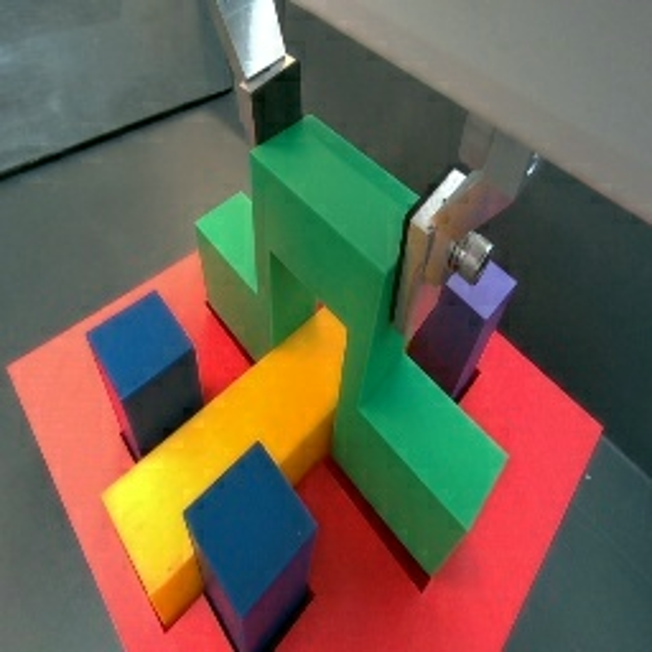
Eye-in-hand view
The range from the camera to the point at [408, 174] is three hundred sixty-two millimetres.
The range from the camera to the point at [622, 334] is two hundred sixty-five millimetres.
The range from the camera to the point at [261, 513] is one hundred twenty-three millimetres.
The range from the camera to the point at [418, 179] is three hundred fifty-six millimetres.
The range from the camera to the point at [220, 82] is four hundred seventy-one millimetres.
The range from the camera to the point at [171, 413] is one hundred sixty-two millimetres.
